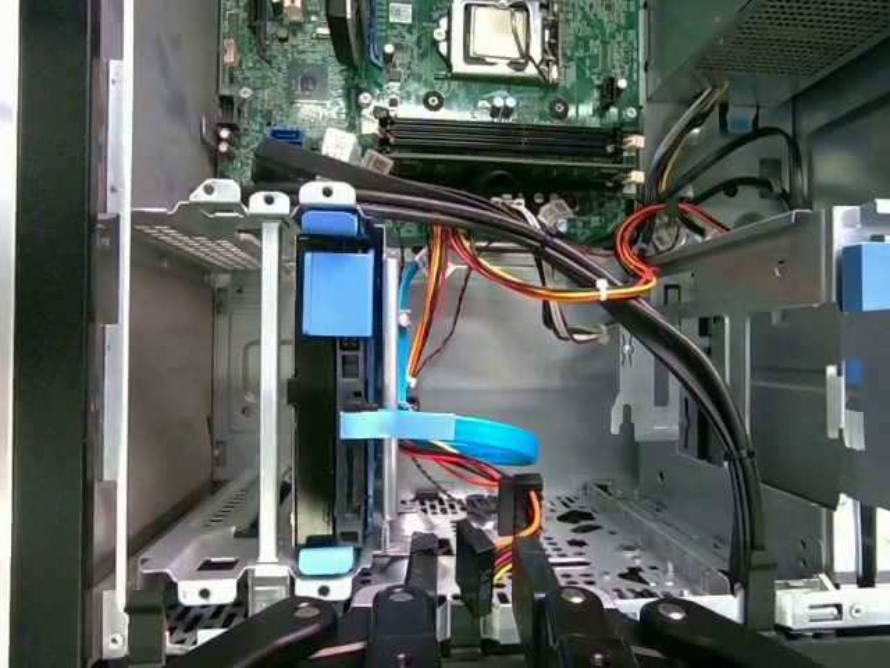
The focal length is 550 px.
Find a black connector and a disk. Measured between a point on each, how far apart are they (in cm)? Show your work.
Black connector: pixel (472, 564), depth ≈ 15.9 cm
Disk: pixel (335, 419), depth ≈ 17.6 cm
Difference in the image plane ≈ 5.8 cm
Depth difference = 17.6 − 15.9 = 1.7 cm
Total distance = √(difference in the image plane² + depth difference²) = √(5.8² + 1.7²) = 6.0 cm
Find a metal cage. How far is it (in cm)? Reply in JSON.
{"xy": [270, 404], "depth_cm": 17.3}
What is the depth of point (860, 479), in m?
0.173
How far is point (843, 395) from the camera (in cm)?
17.7
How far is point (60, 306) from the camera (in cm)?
14.8
